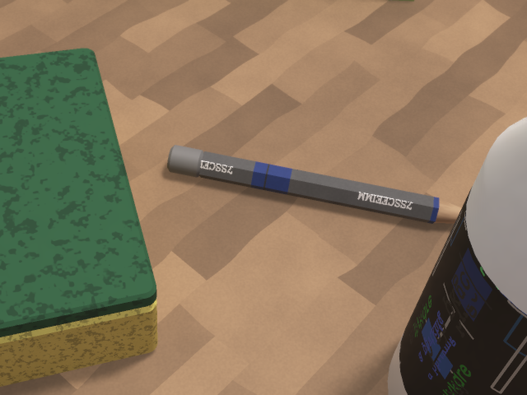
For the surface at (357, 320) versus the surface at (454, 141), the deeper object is the surface at (454, 141).
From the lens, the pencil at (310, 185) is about 0.26m away.
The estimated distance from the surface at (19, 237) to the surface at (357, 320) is 0.10m.
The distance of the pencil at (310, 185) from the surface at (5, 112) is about 0.10m.
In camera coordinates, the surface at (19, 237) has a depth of 0.20m.
